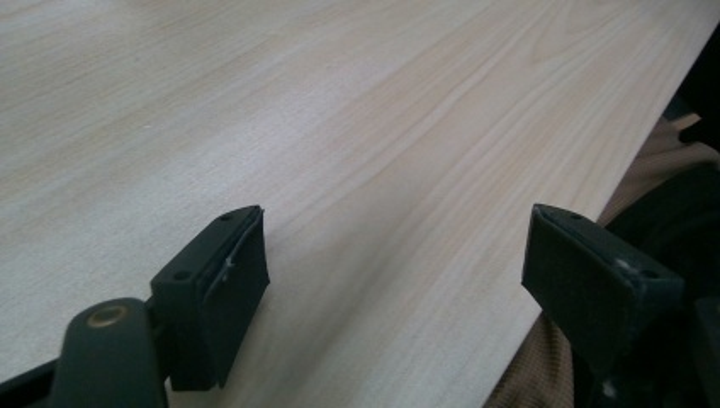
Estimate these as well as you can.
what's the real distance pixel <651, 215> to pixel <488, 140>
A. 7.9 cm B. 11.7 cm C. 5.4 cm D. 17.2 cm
D
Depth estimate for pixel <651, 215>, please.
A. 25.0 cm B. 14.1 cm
A
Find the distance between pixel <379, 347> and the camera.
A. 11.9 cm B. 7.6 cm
A
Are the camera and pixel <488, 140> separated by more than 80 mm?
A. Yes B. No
A
